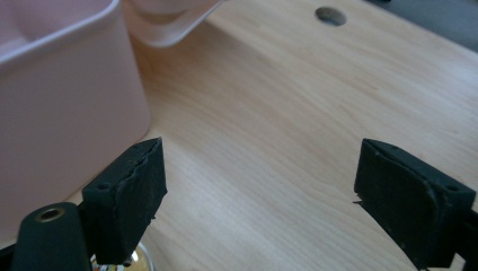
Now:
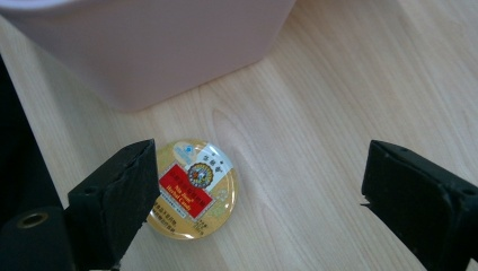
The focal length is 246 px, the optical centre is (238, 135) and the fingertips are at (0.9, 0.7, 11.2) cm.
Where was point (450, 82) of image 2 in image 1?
[320, 88]
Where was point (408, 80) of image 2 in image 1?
[286, 99]
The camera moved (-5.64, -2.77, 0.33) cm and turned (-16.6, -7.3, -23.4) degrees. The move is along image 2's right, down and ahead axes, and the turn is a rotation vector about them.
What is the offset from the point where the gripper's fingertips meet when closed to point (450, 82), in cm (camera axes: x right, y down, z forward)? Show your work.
In image 1: (320, 88)
Lens distortion: small
Without the rotation = (320, 88) rotated by (16.6, 7.3, 23.4) degrees = (394, 55)
Disparity in x = 394 - 450 = -56 px
Pixels from centre = 394 - 238 = 156 px
Depth = (focal length * move right - pixels from centre * move ahead) / disparity = (246 * (-5.64) - 156 * 0.33) / (-56) = (-1387.44 - 51.48) / (-56) = -1438.92 / (-56) = 25.7 cm
Right of the camera: about 22.4 cm
Down from the camera: about -5.5 cm
Offset = (right, down, depth) - fingertips = (22.4, -5.5, 25.7) - (0.9, 0.7, 11.2) = (21.5, -6.2, 14.5) cm
Would closing now pinch that exact spot? no
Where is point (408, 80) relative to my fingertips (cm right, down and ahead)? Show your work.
In image 1: (286, 99)
Lens distortion: small
Without the rotation = (286, 99) rotated by (16.6, 7.3, 23.4) degrees = (351, 52)
Disparity in x = 351 - 408 = -57 px
Pixels from centre = 351 - 238 = 113 px
Depth = (focal length * move right - pixels from centre * move ahead) / disparity = (246 * (-5.64) - 113 * 0.33) / (-57) = (-1387.44 - 37.29) / (-57) = -1424.73 / (-57) = 25.0 cm
Right of the camera: about 17.5 cm
Down from the camera: about -5.6 cm
Offset = (right, down, depth) - fingertips = (17.5, -5.6, 25.0) - (0.9, 0.7, 11.2) = (16.6, -6.3, 13.8) cm
Would closing now pinch that exact spot? no
